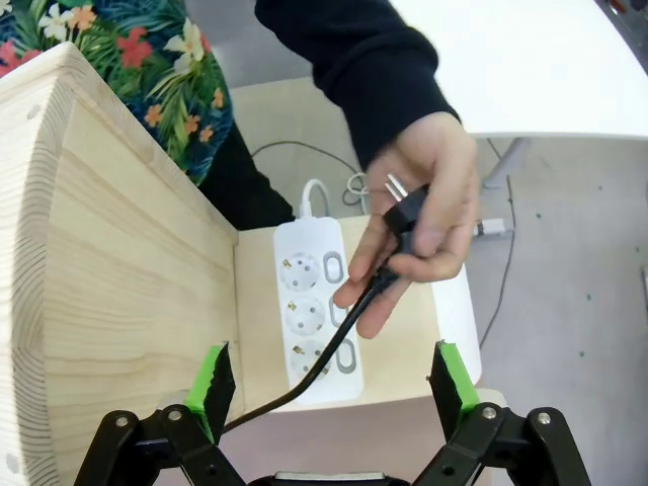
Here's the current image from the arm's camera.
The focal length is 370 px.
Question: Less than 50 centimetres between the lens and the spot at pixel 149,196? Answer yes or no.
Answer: yes

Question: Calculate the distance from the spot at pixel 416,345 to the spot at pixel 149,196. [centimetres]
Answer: approximately 28.4 centimetres

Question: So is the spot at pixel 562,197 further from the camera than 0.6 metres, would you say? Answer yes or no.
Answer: yes

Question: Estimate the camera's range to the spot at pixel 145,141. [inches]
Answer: approximately 8.0 inches

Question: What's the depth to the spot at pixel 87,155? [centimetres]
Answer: approximately 14.9 centimetres

